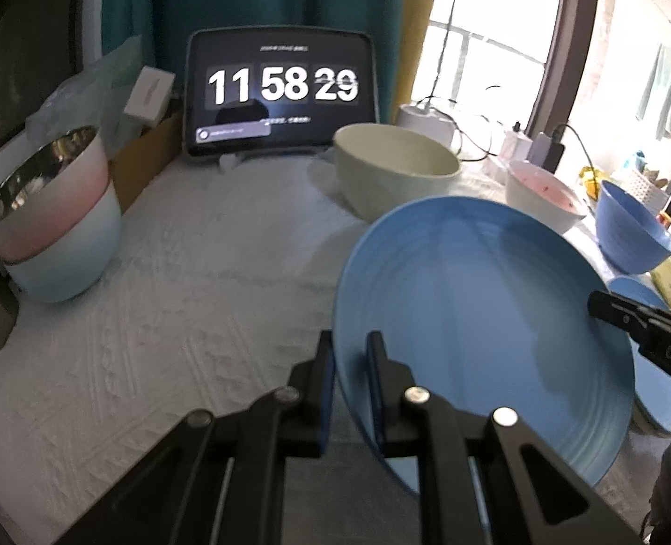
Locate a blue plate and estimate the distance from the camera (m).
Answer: x=482, y=322, 0.153 meters
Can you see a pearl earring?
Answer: no
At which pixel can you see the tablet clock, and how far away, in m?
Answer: x=283, y=93, 0.297 meters
